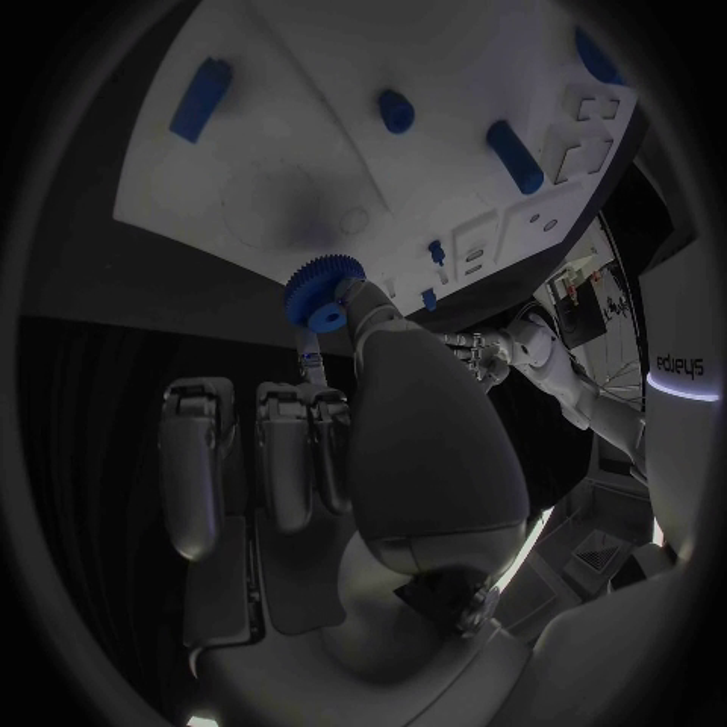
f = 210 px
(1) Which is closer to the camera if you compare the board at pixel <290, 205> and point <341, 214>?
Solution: It's the board at pixel <290, 205>.
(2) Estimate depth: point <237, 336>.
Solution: Around 24.5 centimeters.
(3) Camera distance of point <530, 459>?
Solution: Approximately 95.5 centimeters.
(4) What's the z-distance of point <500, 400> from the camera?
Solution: 104.6 centimeters, roughly.
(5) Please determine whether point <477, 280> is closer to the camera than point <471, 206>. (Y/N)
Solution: N
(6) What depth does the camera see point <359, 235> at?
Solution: Estimated at 15.9 centimeters.
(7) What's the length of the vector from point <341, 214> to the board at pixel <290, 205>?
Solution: About 3.8 centimeters, straight-line.
